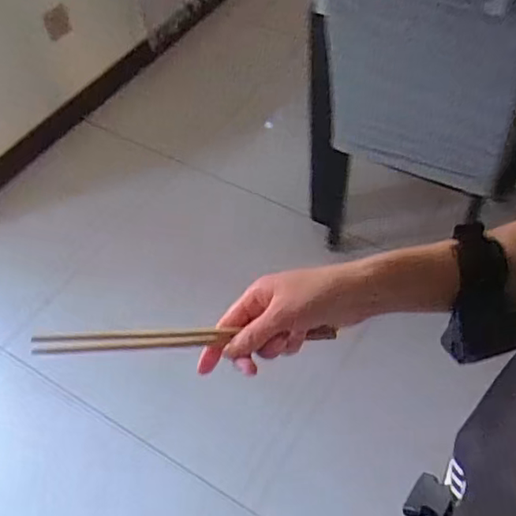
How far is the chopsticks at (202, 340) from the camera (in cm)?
46.7
